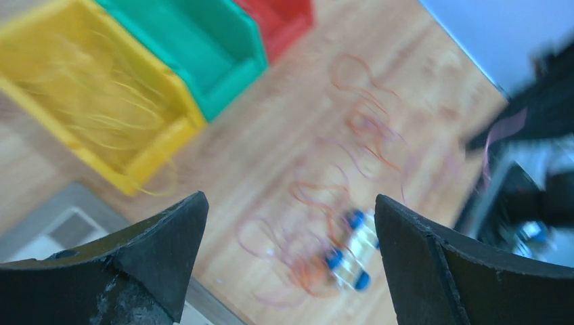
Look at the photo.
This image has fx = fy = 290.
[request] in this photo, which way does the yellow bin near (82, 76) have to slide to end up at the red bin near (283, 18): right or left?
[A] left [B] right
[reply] B
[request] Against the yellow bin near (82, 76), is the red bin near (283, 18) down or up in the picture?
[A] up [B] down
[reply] A
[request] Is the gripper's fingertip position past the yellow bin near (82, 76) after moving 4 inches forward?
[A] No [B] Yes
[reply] A
